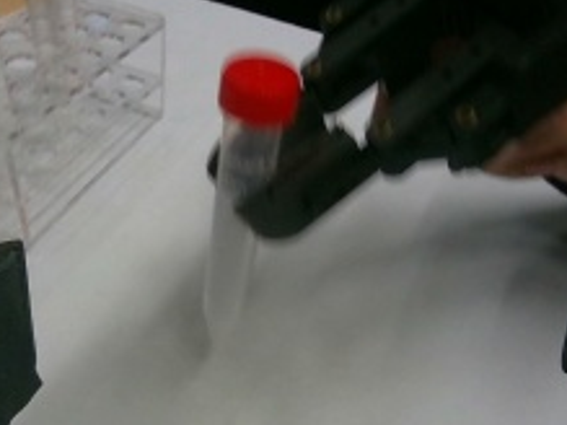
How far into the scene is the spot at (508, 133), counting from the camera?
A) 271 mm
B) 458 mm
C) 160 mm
C
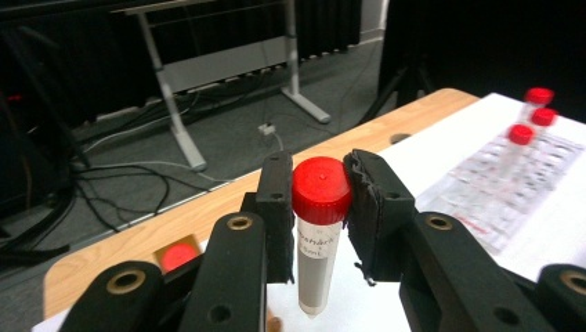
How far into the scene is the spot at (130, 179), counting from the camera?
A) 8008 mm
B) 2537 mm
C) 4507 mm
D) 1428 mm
D
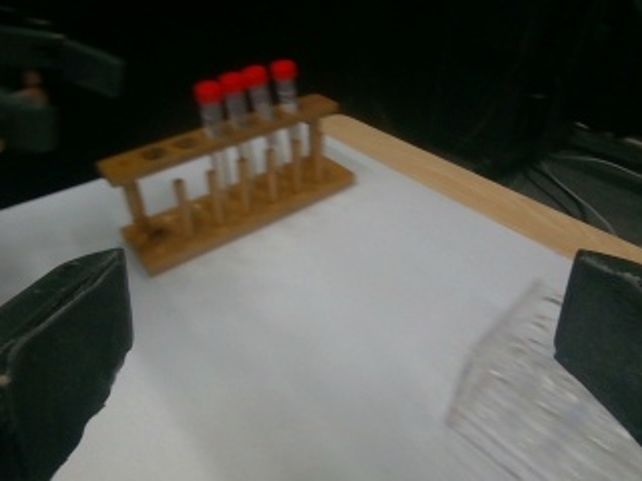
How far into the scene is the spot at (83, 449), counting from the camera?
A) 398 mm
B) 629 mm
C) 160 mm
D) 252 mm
D
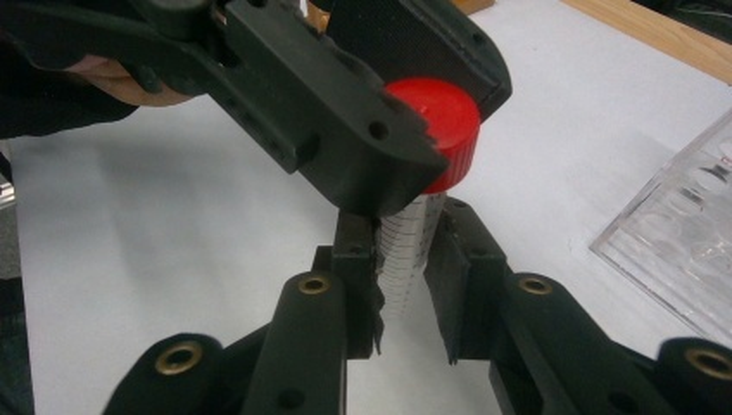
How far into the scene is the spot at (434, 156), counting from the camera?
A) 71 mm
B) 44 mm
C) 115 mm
A
